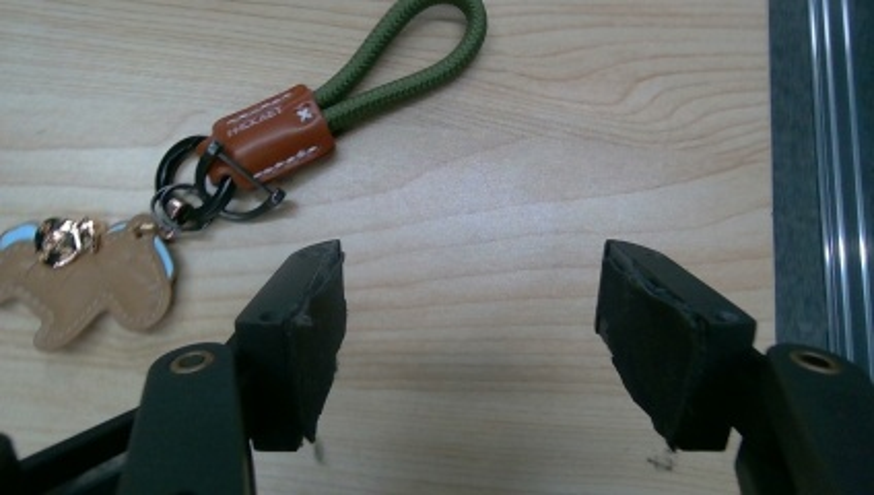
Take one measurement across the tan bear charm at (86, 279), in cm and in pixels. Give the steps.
Actual size ≈ 3.3 cm
Endpoints: (85, 216), (88, 323)
Size in pixels = sqrt((88 - 85)^2 + (323 - 216)^2) = 107 px
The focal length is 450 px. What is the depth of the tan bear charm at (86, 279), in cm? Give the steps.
Distance from the camera = focal length * actual size / size in pixels = 450 * 3.3 / 107 = 13.9 cm
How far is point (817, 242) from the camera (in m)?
0.154
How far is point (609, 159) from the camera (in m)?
0.153
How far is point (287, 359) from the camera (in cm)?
6.9
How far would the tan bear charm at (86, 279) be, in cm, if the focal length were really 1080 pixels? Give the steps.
Distance from the camera = focal length * actual size / size in pixels = 1080 * 3.3 / 107 = 33.3 cm
